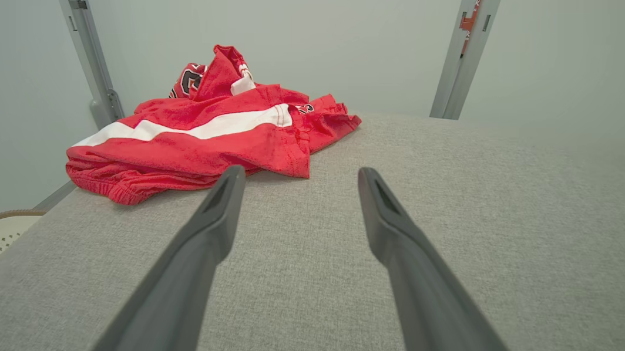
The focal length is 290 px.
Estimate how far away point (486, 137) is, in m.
0.394
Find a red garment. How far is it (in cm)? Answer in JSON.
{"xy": [193, 149], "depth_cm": 27.9}
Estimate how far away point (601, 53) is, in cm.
60.2
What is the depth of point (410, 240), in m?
0.073
